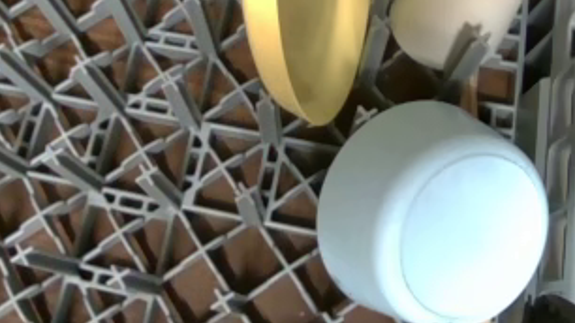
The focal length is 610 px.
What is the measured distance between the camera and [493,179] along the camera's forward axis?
293 millimetres

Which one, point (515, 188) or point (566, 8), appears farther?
point (566, 8)

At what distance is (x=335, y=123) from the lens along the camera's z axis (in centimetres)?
40.6

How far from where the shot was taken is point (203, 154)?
397mm

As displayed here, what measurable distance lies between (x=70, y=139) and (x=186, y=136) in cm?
7.8

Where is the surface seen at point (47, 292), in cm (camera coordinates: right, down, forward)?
(-15.2, 8.3, 38.2)

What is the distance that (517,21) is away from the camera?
0.41 m

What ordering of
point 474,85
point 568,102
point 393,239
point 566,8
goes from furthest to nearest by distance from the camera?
point 474,85
point 566,8
point 568,102
point 393,239

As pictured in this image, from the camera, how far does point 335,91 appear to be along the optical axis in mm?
366

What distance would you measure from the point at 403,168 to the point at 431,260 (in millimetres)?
45

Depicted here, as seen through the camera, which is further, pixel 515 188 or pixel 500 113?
pixel 500 113

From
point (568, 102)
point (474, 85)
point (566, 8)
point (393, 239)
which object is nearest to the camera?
point (393, 239)

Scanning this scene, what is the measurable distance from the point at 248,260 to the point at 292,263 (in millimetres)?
27

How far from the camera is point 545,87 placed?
0.36 m

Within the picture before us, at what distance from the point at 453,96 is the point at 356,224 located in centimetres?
14.0

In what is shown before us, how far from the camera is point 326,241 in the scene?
12.24 inches

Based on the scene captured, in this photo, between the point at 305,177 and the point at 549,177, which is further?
the point at 305,177

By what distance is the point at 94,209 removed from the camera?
393 millimetres

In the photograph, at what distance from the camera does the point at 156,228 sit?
0.39 meters

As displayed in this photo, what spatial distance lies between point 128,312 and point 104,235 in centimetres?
5.1

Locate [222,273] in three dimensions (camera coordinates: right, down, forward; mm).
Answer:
(-41, 69, 384)

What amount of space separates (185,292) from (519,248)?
19.4 centimetres

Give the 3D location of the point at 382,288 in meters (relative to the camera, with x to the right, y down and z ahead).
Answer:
(0.043, 0.059, 0.294)
